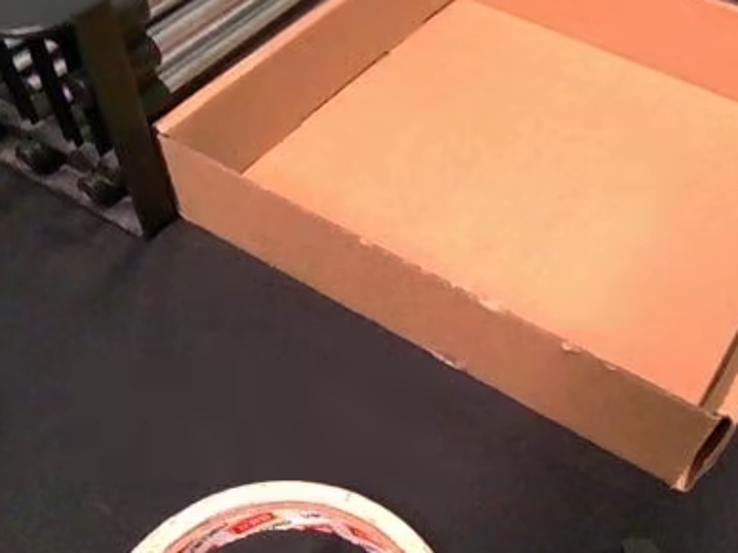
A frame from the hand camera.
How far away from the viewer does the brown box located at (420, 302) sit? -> 22.5cm.
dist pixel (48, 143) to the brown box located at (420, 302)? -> 15.2cm.
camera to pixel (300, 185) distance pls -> 29.4cm.
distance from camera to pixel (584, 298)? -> 25.3cm.
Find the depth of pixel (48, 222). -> 28.6cm.
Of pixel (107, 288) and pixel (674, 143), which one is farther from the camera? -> Pixel (674, 143).
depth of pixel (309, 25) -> 29.8cm.
